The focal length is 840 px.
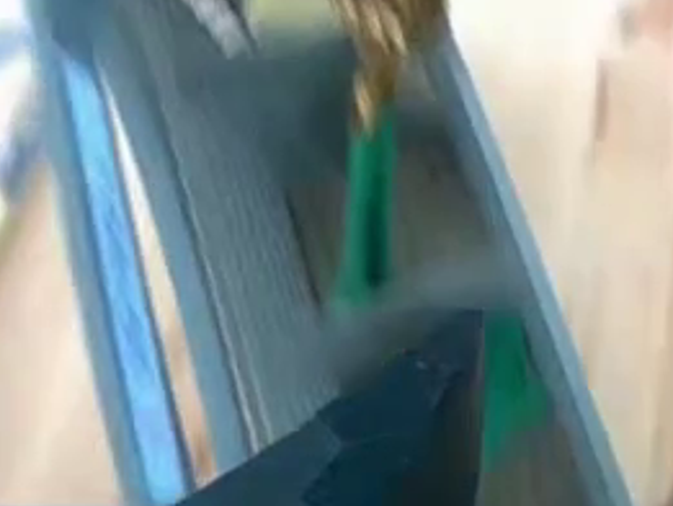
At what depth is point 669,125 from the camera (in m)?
0.373

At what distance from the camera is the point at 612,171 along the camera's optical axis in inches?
14.75

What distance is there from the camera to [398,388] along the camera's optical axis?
8.0 centimetres

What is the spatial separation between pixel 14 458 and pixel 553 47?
1.012ft

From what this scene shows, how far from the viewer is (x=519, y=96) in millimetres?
393

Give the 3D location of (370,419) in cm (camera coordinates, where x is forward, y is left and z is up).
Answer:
(7.4, -0.3, -1.4)

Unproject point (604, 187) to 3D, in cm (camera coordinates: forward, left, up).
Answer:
(37.3, -12.5, 3.0)

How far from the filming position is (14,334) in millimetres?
421

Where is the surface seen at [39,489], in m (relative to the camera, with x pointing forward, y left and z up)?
(0.401, 0.124, -0.101)

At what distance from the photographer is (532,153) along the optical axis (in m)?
0.385

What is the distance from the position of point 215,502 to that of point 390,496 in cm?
1.2

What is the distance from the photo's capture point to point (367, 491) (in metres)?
0.062

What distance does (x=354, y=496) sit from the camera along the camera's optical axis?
0.202ft

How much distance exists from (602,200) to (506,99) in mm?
68

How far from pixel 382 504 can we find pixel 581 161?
343 mm

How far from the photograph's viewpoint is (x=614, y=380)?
0.354 m
